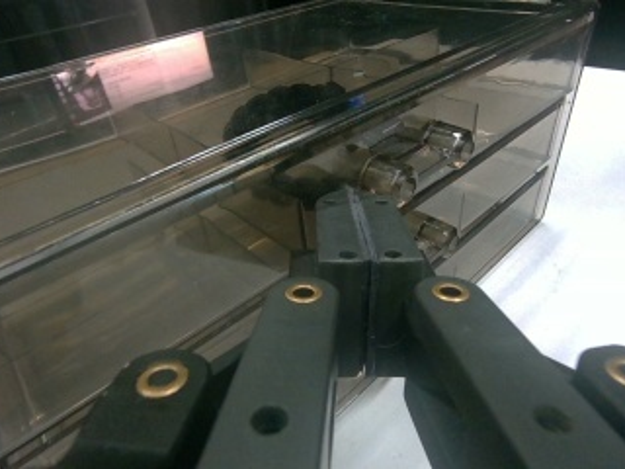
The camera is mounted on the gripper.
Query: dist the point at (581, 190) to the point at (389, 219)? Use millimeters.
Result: 214
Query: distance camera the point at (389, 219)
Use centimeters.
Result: 9.0
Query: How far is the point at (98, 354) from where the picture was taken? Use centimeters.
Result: 8.1
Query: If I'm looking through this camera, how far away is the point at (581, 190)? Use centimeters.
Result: 24.7
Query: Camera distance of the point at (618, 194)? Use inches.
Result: 9.5
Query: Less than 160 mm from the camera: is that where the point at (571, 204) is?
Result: No.
